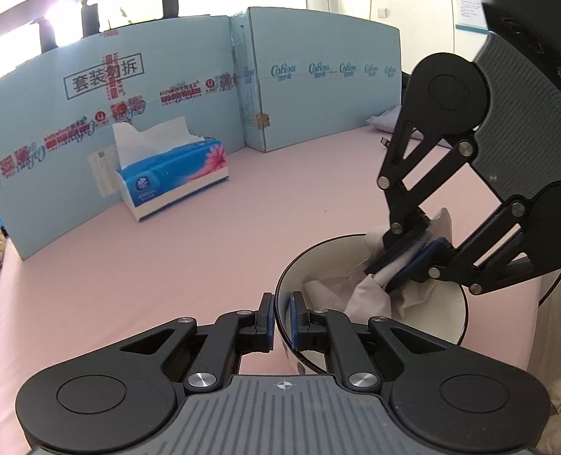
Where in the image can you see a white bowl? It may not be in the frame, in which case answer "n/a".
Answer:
(445,302)
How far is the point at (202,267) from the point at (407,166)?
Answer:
That's roughly 7.7 inches.
